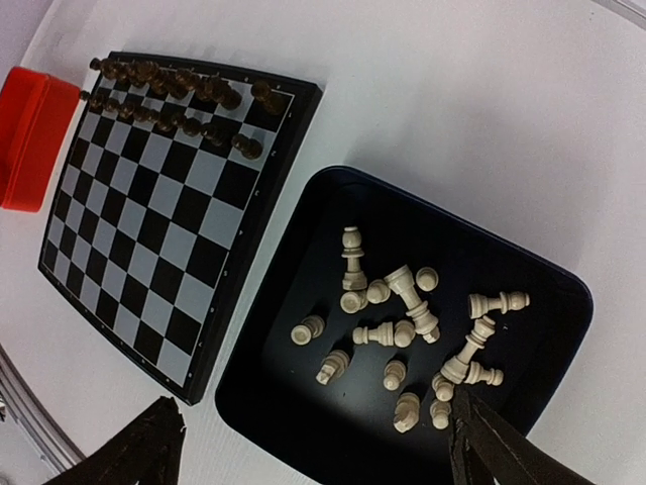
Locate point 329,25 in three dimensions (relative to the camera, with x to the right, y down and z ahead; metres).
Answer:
(0.012, -0.186, 0.259)

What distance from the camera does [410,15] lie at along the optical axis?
23.9 cm

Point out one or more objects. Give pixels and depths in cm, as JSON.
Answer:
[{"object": "board", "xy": [163, 202], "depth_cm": 27.8}, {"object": "dark blue tray", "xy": [294, 414], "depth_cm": 23.9}]

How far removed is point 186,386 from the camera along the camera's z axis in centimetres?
26.5

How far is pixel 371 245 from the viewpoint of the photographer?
0.787 ft

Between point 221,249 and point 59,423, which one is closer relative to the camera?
point 221,249

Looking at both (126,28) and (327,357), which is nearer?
(327,357)

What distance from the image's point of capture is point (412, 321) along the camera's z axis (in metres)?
0.23

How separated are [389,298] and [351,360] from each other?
0.173ft

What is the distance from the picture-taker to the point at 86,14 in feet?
1.24

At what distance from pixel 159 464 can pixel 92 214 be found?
31.0cm

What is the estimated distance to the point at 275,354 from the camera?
25.7cm

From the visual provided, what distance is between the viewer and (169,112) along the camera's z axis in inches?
11.09

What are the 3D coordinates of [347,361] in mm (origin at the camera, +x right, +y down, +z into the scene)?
(22, 83, 234)

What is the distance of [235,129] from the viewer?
0.26m

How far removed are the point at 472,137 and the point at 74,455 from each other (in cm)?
58.5

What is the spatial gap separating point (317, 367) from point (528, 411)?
0.15 meters
